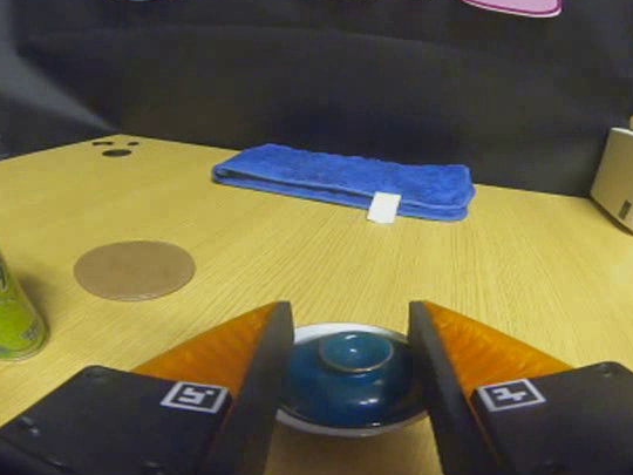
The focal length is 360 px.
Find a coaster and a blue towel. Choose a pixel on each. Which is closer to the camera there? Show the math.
Coaster: at (130, 269), depth ~ 22.4 cm
Blue towel: at (277, 169), depth ~ 45.9 cm
Comparison: 22.4 < 45.9
Closer: coaster
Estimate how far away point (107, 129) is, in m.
0.588
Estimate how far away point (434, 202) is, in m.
0.424
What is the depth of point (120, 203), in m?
0.326
